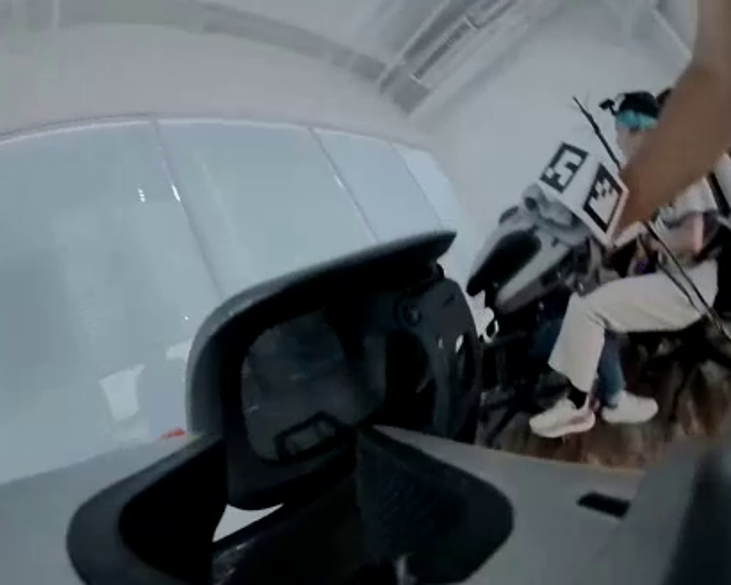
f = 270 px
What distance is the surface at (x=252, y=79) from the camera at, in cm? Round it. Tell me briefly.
The surface at (x=252, y=79) is at a depth of 162cm.

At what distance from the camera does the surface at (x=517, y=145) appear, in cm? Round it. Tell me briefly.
From the viewpoint of this photo, the surface at (x=517, y=145) is 293cm away.

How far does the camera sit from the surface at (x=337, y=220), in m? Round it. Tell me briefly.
The depth of the surface at (x=337, y=220) is 1.65m.

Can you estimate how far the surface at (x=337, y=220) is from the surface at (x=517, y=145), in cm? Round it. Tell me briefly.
The surface at (x=517, y=145) and the surface at (x=337, y=220) are 270cm apart.

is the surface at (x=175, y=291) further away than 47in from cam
no

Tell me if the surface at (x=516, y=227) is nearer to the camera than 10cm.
no

